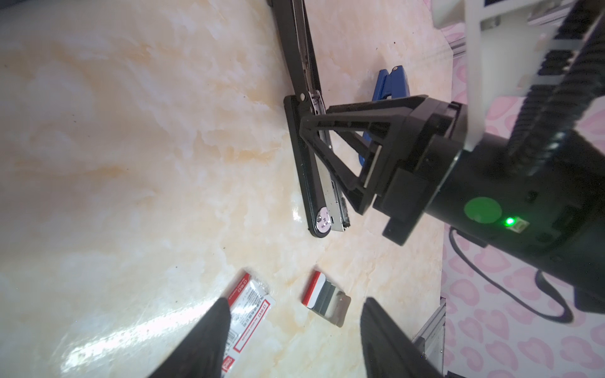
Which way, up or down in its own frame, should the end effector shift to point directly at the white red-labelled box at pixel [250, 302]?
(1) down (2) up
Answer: (1)
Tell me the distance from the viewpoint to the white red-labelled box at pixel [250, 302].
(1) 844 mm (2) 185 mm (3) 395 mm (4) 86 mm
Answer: (2)
